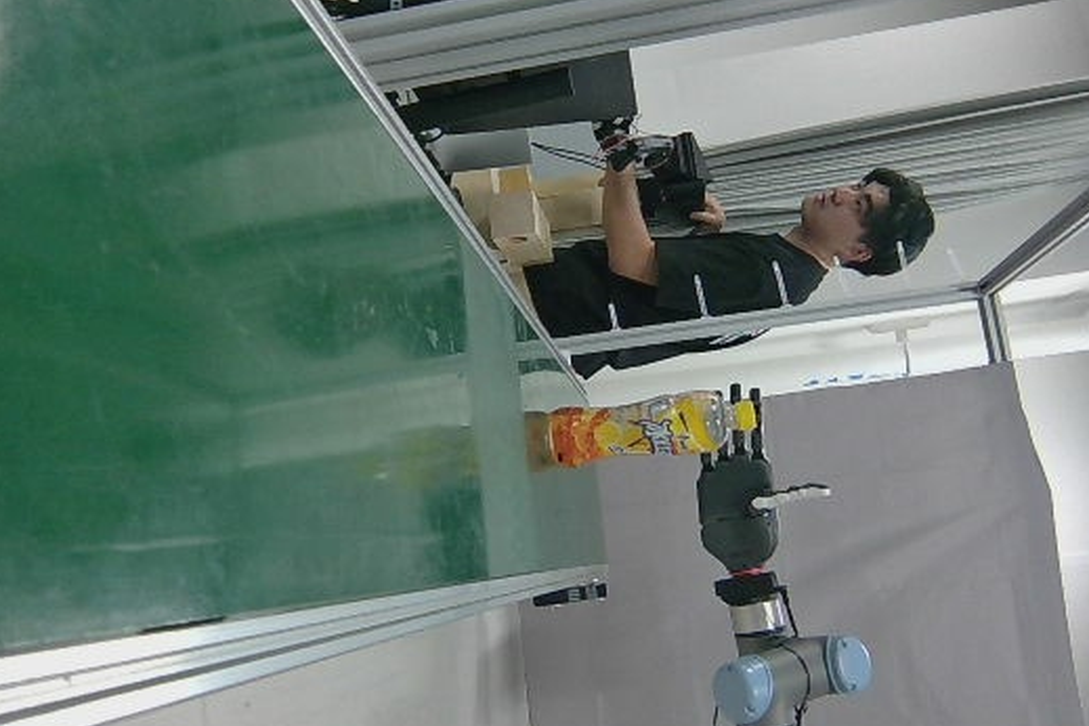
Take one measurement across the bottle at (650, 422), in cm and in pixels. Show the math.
Actual size ≈ 6.3 cm
Endpoints: (648, 401), (654, 454)
Size in the image = √((654 - 648)² + (454 - 401)²) = 53 px
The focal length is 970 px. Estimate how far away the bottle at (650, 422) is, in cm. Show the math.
Depth = focal length · actual size / size in the image = 970 · 6.3 / 53 = 115.3 cm
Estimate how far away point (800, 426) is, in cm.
171.8
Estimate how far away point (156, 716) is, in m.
0.601
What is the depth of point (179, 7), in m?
0.289
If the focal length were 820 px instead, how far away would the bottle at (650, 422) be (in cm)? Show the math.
Depth = focal length · actual size / size in the image = 820 · 6.3 / 53 = 97.5 cm
